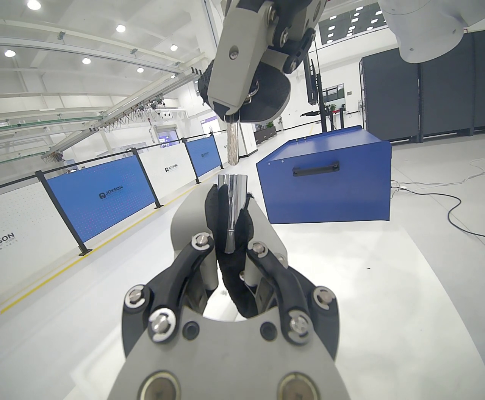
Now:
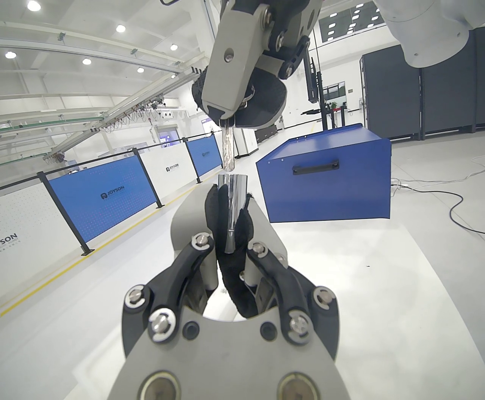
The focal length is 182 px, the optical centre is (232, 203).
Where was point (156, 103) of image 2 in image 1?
[155, 103]
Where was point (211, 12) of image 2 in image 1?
[211, 13]
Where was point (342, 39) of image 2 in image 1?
[341, 42]
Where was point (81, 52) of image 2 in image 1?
[81, 52]
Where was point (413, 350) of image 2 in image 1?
[414, 353]
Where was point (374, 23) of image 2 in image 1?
[373, 26]
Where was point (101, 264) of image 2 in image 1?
[98, 265]
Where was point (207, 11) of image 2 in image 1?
[208, 11]
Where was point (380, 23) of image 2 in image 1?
[379, 26]
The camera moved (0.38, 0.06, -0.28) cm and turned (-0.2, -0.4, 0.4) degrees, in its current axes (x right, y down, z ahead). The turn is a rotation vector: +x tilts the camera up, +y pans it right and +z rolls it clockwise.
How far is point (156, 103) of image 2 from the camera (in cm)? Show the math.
Same point in image 1: (155, 103)
Lens distortion: small
Corrected for the turn = (155, 103) rotated by (0.2, 0.4, -0.4) degrees = (156, 103)
Parallax in x = 156 − 156 = 0 px, too small to triangulate
Depth ≈ 601.7 cm
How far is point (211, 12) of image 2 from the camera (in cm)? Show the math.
Same point in image 1: (211, 13)
Lens distortion: too large to triangulate
Depth ≈ 416.2 cm
